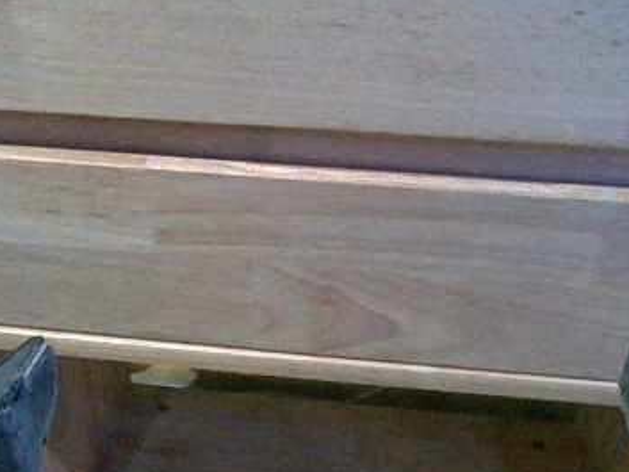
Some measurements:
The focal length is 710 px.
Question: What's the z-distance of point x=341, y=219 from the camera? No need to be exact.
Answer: The depth is 40 cm.

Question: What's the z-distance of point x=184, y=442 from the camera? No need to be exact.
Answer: The depth is 82 cm.

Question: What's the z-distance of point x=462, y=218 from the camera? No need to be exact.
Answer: The depth is 40 cm.

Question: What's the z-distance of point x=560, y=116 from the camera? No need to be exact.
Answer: The depth is 36 cm.

